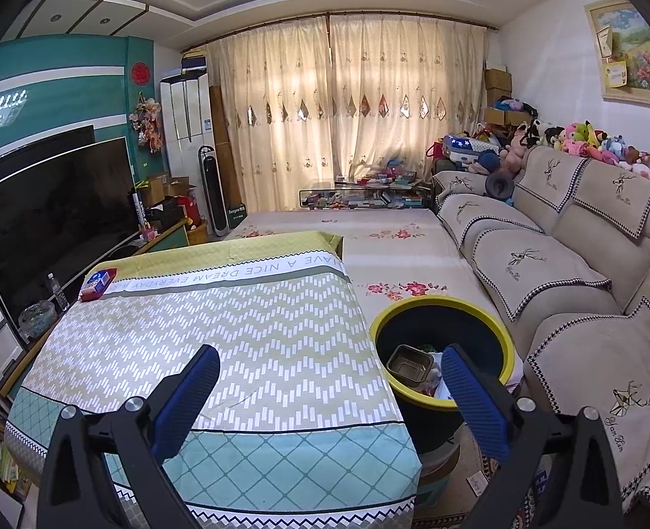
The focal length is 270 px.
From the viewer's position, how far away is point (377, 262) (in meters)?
1.567

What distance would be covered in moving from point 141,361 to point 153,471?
349mm

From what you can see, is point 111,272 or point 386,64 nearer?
point 111,272

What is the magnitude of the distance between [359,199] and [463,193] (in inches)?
40.75

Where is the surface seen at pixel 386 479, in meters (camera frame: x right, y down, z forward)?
(0.052, 0.181, 0.170)

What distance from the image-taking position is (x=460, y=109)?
2206 millimetres

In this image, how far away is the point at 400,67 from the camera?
2.109 m

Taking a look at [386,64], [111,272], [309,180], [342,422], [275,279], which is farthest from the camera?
[309,180]

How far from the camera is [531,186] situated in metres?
1.444

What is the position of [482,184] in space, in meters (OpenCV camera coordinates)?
(1.222, -0.631, 1.783)

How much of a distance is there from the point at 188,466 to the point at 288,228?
2098 millimetres

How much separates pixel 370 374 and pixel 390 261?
1.335 meters

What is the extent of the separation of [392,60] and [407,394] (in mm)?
2909

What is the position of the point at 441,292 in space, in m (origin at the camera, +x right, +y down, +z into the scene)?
(0.576, 0.135, 1.247)

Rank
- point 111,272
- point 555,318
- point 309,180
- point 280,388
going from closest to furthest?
point 280,388
point 111,272
point 555,318
point 309,180

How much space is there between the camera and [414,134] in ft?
8.065

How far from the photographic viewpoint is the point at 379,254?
65.14 inches

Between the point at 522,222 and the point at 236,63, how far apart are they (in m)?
3.062

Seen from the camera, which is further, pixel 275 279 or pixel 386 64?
pixel 386 64

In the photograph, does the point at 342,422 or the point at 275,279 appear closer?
the point at 342,422

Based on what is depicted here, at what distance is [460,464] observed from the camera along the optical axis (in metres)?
0.647

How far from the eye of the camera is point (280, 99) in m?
2.459

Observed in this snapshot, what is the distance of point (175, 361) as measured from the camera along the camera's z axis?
0.298m
